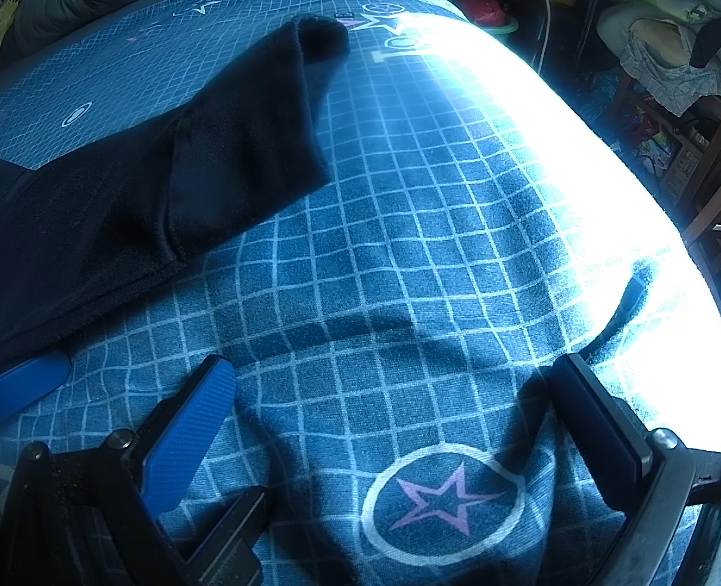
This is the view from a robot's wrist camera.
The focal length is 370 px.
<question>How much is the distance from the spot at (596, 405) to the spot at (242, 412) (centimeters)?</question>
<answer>9.3 cm</answer>
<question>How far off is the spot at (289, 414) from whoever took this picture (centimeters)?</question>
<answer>9.4 cm</answer>
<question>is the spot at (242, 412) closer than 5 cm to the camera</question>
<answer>No</answer>
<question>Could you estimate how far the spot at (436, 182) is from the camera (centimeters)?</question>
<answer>12.6 cm</answer>
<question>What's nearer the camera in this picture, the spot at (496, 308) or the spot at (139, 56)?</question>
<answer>The spot at (496, 308)</answer>
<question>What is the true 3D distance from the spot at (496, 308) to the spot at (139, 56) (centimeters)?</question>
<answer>42.3 cm</answer>
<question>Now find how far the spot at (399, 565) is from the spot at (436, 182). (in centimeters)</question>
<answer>12.2 cm</answer>
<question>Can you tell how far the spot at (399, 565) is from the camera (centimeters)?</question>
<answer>7.0 cm</answer>
